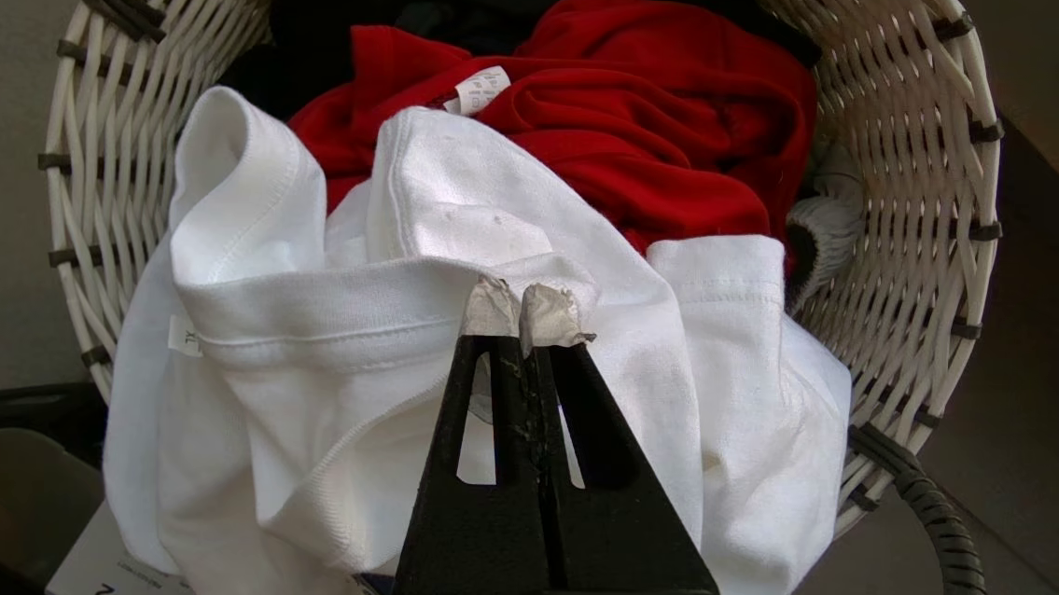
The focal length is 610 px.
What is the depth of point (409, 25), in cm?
23.4
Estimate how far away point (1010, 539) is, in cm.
66.0
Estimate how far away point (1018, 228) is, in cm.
56.7
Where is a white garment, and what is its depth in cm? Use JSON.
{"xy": [323, 304], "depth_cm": 16.3}
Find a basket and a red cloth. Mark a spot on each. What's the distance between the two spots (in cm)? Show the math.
Basket: at (152, 40), depth: about 24.3 cm
Red cloth: at (659, 103), depth: about 24.3 cm
Gap across the image: about 20.3 cm
Depth gap = 24.3 - 24.3 = 0.0 cm
Distance = sqrt(gap across the image^2 + depth gap^2) = sqrt(20.3^2 + 0.0^2) = 20.3 cm
